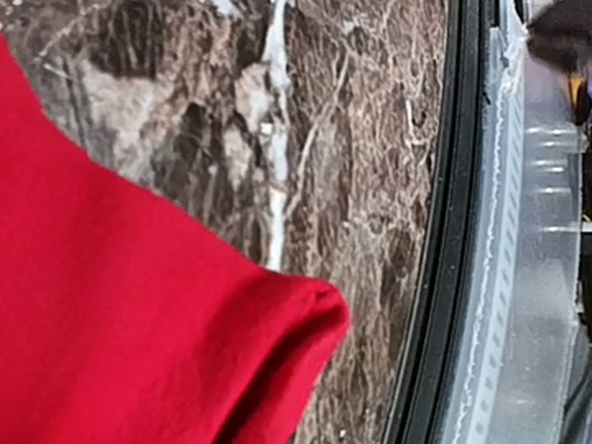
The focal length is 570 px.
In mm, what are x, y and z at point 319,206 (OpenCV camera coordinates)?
(6, -4, 133)

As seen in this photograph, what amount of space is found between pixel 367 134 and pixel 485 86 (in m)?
0.14

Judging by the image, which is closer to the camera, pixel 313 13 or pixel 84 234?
pixel 84 234

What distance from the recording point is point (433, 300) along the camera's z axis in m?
0.20

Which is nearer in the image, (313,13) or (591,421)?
(313,13)

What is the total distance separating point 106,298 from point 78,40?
0.04 metres

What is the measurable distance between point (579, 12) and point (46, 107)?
0.08 metres

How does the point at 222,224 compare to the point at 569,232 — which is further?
the point at 569,232

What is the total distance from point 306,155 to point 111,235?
0.07m

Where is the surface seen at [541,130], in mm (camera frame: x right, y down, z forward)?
(185, -67, 394)

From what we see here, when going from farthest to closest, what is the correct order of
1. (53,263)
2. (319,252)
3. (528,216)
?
(528,216) → (319,252) → (53,263)

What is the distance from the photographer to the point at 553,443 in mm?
539

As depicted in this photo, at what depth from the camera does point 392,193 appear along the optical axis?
0.17 metres

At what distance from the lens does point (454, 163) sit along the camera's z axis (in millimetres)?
220

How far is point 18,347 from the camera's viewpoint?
0.06 m

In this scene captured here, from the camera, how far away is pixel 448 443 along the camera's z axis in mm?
213

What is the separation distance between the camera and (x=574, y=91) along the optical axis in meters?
0.63

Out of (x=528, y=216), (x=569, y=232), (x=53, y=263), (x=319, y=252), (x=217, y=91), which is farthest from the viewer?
(x=569, y=232)

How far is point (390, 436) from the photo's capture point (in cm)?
17.0

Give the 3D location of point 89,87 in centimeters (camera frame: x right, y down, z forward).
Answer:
(-3.0, -2.0, 7.9)

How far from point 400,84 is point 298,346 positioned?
103mm

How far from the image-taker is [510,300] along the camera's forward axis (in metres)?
0.29

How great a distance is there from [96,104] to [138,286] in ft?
0.09
